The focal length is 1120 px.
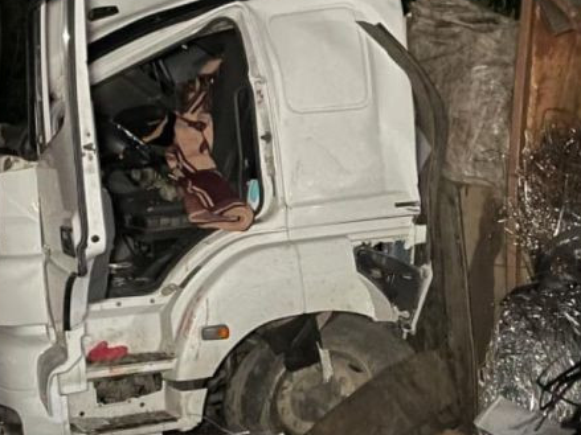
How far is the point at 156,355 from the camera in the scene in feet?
16.5

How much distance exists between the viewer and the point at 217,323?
5.05 m

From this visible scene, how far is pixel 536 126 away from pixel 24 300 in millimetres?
2446

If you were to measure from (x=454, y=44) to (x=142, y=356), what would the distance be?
2.10 m

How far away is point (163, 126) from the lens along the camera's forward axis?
18.0ft

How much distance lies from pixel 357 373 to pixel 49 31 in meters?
2.09

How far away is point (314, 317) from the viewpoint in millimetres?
5296

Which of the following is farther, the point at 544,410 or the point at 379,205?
the point at 379,205

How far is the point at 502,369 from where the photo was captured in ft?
14.7

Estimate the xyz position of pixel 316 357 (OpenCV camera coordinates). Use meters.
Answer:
(0.13, 0.67, 5.31)

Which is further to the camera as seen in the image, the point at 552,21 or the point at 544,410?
the point at 552,21

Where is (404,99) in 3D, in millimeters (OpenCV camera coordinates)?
(540, -556, 5330)

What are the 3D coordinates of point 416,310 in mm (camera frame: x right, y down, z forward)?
(589, 434, 5220)

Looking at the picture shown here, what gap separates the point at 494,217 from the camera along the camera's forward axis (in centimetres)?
519

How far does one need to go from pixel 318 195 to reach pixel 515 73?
109 cm

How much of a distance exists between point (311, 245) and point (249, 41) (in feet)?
3.20

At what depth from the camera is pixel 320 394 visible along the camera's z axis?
529 centimetres

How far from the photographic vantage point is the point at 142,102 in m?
5.67

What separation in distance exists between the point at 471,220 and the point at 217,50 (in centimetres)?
150

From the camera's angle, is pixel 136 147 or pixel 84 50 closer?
pixel 84 50

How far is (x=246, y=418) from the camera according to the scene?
5248 mm
